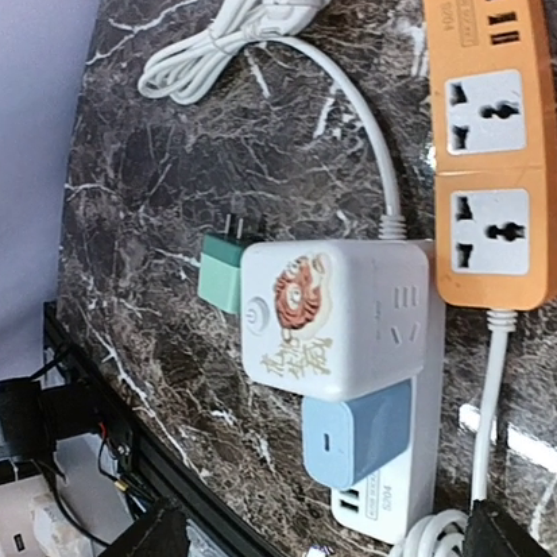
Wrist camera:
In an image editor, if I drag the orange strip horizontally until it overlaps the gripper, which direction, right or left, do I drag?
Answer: Left
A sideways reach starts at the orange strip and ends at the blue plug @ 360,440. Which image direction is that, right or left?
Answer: Left
